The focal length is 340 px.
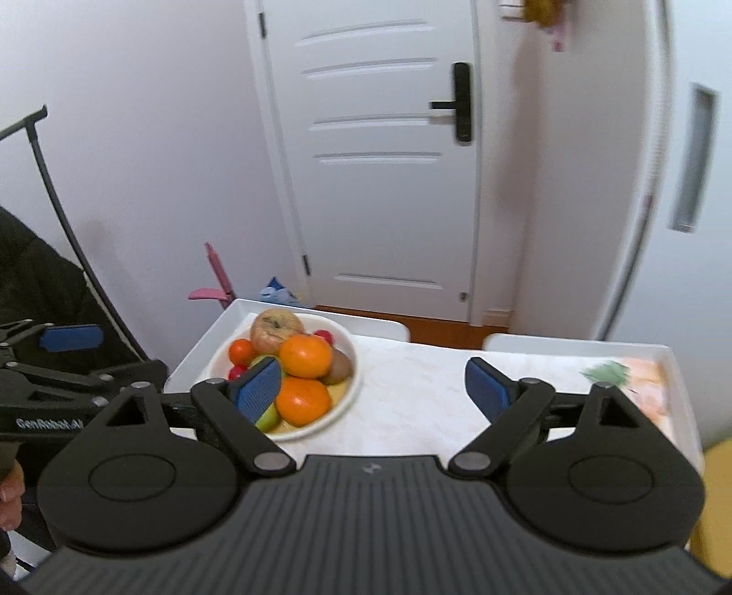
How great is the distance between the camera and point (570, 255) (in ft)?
2.00

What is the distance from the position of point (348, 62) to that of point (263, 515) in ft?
4.14

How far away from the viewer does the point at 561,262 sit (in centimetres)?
67.9

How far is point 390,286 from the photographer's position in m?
1.54

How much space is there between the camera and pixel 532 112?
3.058ft

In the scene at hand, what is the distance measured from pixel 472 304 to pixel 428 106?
0.85 meters

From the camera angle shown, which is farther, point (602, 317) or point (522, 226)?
point (522, 226)

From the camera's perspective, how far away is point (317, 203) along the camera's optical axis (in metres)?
1.39

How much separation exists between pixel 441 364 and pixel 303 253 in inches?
48.89

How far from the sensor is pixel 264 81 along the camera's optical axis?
1.11 meters

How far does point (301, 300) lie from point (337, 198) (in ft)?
1.93

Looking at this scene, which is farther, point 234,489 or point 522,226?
point 522,226

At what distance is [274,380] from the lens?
0.12 meters

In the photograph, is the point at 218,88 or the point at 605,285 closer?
the point at 605,285

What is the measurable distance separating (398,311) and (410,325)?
95 mm

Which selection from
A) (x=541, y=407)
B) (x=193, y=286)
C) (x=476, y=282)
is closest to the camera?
(x=541, y=407)

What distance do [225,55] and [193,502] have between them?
130.3 centimetres

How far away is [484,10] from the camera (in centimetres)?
77.4

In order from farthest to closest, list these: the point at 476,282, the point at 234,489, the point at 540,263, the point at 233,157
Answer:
the point at 476,282, the point at 233,157, the point at 540,263, the point at 234,489

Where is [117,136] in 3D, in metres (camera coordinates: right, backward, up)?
(-0.642, -0.628, 0.369)

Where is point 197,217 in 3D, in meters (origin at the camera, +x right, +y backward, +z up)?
(-0.551, -0.979, 0.207)

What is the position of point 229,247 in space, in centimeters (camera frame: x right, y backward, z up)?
(-50.5, -115.2, 12.4)

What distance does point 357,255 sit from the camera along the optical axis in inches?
58.71
